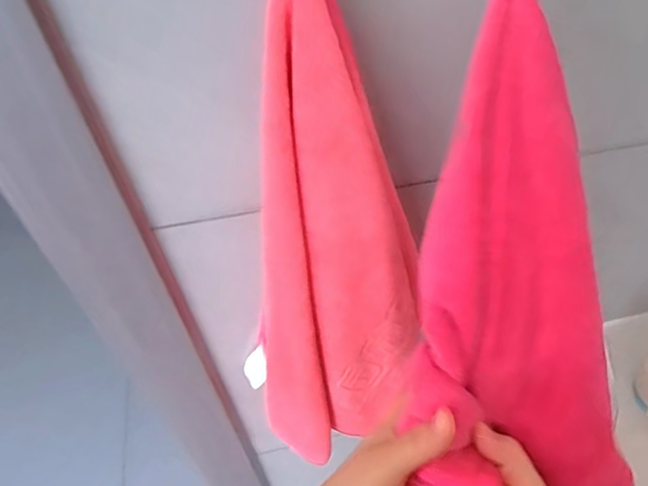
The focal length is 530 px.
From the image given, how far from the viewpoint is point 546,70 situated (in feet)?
0.953

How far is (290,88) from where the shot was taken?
321 mm

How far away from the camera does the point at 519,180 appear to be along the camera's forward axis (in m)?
0.284

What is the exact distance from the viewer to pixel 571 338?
29.3cm

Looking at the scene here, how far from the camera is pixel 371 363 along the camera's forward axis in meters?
0.472

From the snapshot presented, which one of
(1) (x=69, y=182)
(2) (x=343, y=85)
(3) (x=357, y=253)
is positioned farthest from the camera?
(3) (x=357, y=253)

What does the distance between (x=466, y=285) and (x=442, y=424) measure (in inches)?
3.08

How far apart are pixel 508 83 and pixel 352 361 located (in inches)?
10.69

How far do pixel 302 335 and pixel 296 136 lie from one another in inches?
6.75

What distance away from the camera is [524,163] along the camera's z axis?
0.284 meters

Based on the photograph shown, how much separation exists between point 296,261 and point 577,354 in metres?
0.202

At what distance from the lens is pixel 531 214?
28.4cm

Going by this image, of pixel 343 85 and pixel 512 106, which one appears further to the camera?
pixel 343 85

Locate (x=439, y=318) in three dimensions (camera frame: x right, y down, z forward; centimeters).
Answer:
(6.7, 4.4, 29.4)

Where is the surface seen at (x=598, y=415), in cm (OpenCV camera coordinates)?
(17.1, 10.7, 30.4)

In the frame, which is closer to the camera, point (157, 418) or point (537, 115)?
point (537, 115)

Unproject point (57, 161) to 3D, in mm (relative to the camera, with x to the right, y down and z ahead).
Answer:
(-156, -46, 342)

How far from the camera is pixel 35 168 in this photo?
1.119 ft

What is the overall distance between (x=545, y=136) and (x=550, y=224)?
4.8 centimetres

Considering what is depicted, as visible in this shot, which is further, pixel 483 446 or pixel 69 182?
pixel 69 182

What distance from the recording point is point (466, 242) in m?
0.285

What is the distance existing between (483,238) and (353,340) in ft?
0.634

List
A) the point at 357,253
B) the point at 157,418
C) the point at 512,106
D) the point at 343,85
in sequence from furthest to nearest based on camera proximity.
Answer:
the point at 157,418, the point at 357,253, the point at 343,85, the point at 512,106
